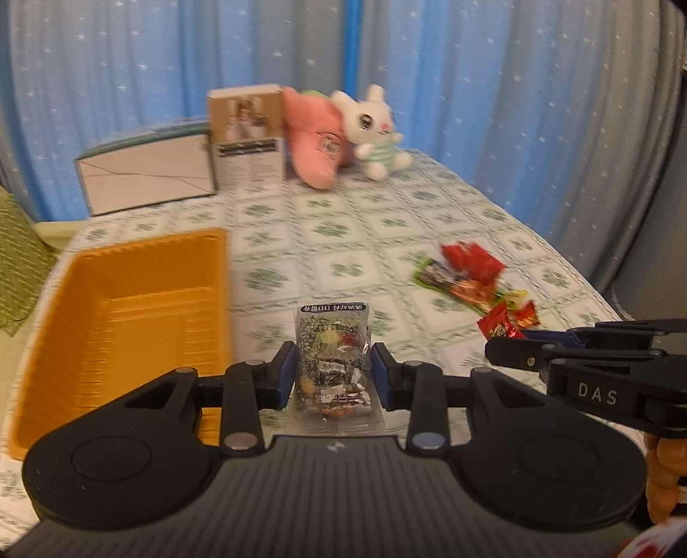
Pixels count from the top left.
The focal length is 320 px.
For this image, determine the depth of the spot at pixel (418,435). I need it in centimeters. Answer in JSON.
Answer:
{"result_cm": 6.2}
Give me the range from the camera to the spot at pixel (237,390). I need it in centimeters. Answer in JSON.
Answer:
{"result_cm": 8.1}
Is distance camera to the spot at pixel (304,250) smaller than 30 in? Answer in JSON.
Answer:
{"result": true}
